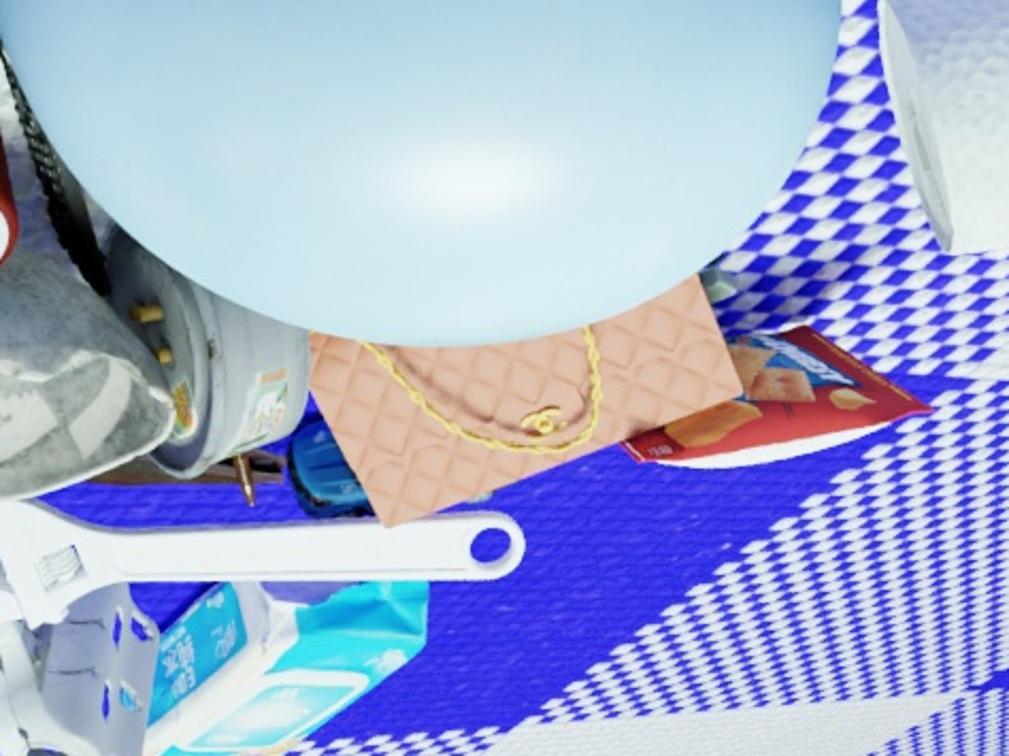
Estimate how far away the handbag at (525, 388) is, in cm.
85.2
